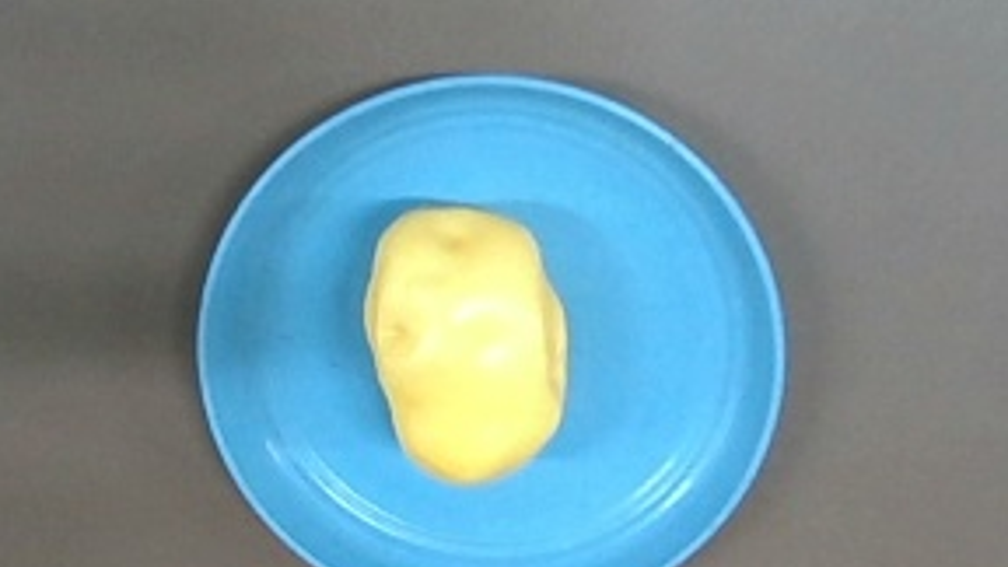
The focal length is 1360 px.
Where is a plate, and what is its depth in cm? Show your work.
Pixel: (659, 267)
Opposite edges: (201, 350), (782, 350)
Span in the image = 782 - 201 = 581 px
Real span: about 19.5 cm
Distance = focal length * real span / span in the image = 1360 * 19.5 / 581 = 45.6 cm
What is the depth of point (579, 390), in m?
0.47
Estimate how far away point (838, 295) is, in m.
0.46
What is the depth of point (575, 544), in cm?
48.7
